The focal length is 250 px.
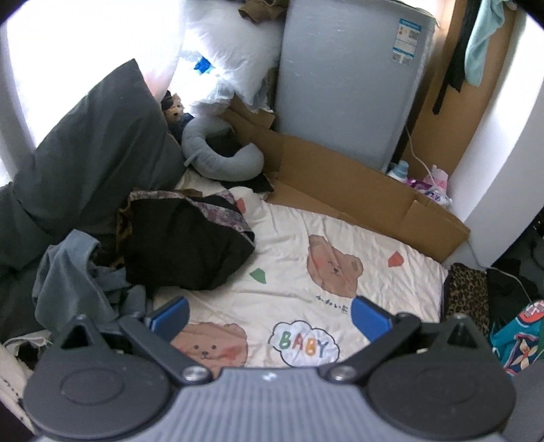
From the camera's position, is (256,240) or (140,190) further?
(256,240)

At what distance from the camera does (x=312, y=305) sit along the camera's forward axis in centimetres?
64.9

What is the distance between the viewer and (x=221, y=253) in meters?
0.653

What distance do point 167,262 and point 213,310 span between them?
6.56 inches

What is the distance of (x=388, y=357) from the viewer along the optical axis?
0.213 feet

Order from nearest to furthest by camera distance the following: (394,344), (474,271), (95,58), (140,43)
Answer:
(394,344)
(95,58)
(140,43)
(474,271)

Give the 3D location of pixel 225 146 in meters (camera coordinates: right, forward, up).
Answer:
(-0.169, 0.841, 0.322)

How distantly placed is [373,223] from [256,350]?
0.601 meters

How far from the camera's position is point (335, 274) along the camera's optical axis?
0.718 meters

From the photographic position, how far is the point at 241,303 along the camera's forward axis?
2.072ft

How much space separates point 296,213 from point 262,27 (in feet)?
2.144

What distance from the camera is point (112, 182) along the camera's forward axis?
1.850 feet

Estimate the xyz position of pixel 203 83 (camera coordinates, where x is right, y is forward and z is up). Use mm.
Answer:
(-250, 756, 554)

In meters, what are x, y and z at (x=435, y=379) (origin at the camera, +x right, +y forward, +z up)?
(0.042, 0.047, -0.037)

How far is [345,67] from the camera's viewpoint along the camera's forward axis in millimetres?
601

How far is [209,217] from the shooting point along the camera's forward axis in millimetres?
708

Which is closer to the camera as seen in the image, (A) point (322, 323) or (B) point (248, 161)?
(A) point (322, 323)

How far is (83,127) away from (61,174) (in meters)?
0.133

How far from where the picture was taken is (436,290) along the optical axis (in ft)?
2.282

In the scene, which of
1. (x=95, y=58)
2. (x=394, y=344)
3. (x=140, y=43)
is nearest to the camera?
(x=394, y=344)

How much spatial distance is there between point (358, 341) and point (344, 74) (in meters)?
0.766

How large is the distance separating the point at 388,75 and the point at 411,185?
37.5 cm

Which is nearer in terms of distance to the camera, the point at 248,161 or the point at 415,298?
the point at 415,298
